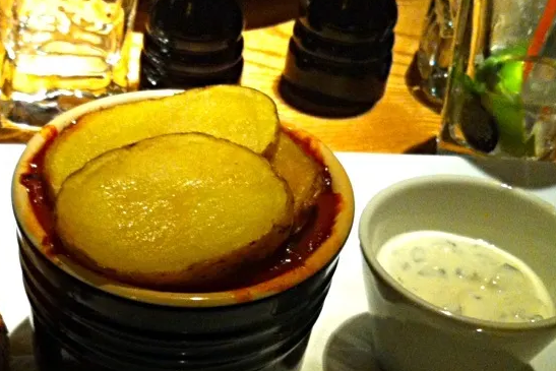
The white dipping bowl at (450,336) appears at a camera distance of 33.1 centimetres.
The depth of the tzatziki dip at (466,275) is 36.2 centimetres.
The sliced potato topping at (166,119) and the white dipping bowl at (450,336) are 9.8 centimetres apart.
The depth of the sliced potato topping at (166,119) is 33.2 centimetres.
The spot at (507,119) sits deeper in the scene than the spot at (315,254), by 14.7 centimetres.
Measured in 3D, the distance from the tzatziki dip at (466,275) to the spot at (315,254) is 7.4 centimetres.
